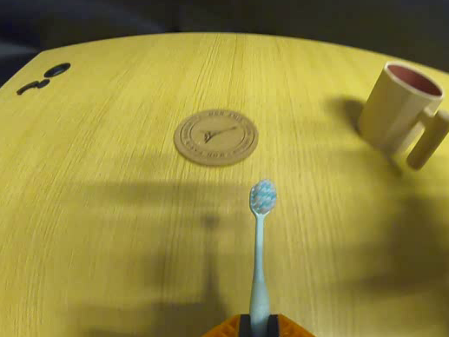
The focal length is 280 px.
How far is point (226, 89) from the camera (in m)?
0.345
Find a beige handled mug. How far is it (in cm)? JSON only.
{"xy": [402, 113], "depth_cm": 25.4}
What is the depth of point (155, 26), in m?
0.407
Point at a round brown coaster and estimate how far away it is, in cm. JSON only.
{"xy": [215, 137], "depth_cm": 28.6}
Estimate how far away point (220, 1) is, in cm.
37.0
